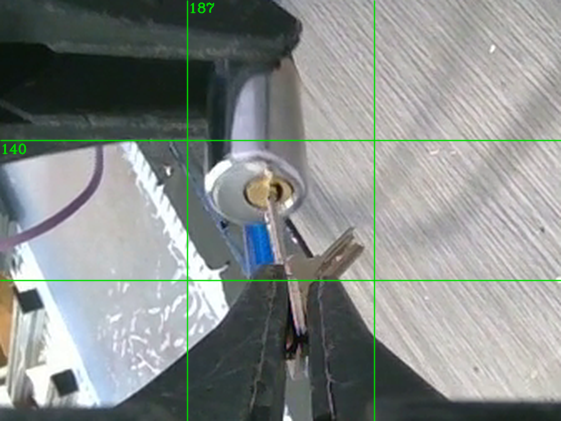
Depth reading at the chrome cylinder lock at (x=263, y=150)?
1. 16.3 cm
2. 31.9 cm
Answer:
1. 16.3 cm
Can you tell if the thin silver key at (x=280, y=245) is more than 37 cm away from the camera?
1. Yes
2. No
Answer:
2. No
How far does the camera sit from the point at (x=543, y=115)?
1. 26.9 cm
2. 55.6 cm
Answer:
1. 26.9 cm
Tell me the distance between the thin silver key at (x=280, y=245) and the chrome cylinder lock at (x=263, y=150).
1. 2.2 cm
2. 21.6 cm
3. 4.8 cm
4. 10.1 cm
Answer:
1. 2.2 cm
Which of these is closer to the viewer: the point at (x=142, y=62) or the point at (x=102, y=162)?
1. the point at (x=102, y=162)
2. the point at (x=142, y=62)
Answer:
2. the point at (x=142, y=62)
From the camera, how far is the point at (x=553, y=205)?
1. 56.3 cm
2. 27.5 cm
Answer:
2. 27.5 cm
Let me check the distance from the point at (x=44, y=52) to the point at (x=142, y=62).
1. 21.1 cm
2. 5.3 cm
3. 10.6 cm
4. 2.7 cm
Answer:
4. 2.7 cm
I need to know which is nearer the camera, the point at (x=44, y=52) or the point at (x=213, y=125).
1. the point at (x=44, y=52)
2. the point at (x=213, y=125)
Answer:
2. the point at (x=213, y=125)
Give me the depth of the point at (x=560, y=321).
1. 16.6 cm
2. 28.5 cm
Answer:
2. 28.5 cm
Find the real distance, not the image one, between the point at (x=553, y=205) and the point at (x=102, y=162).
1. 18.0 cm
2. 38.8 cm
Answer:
2. 38.8 cm
